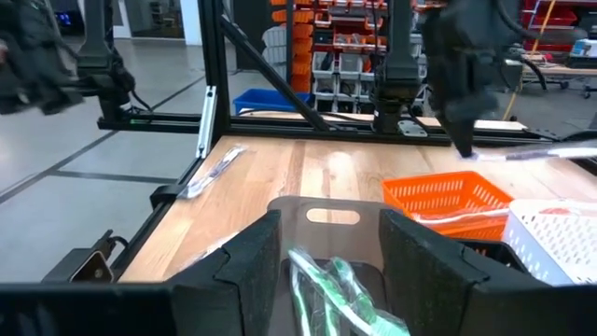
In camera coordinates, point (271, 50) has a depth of 255.3 centimeters.
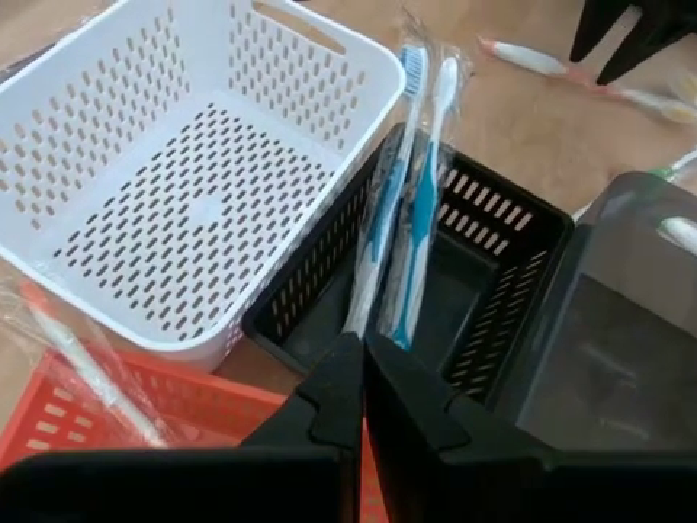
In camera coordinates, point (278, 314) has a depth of 22.7 centimeters.
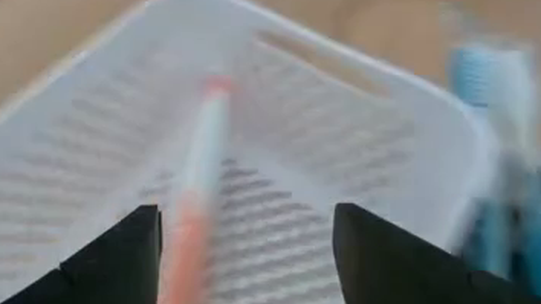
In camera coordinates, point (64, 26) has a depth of 31.5 centimeters.
